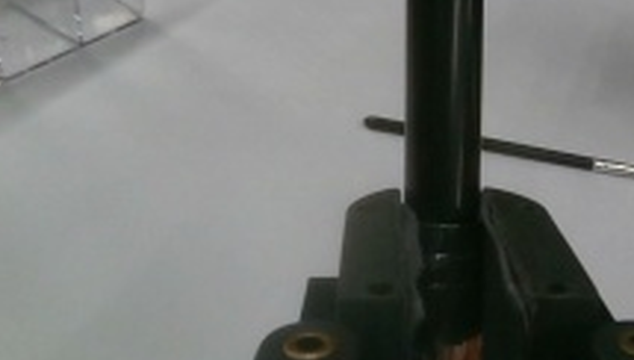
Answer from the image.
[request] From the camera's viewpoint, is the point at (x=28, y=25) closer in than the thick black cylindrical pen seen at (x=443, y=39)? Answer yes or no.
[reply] No
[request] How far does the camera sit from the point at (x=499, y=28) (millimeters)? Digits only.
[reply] 392
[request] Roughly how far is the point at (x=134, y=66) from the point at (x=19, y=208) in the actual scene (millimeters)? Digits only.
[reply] 96
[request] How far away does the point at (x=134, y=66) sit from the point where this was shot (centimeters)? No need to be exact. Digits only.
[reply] 31
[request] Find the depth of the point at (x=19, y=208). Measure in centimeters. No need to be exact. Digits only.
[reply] 24
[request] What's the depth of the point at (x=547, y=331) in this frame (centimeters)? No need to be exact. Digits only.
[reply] 7
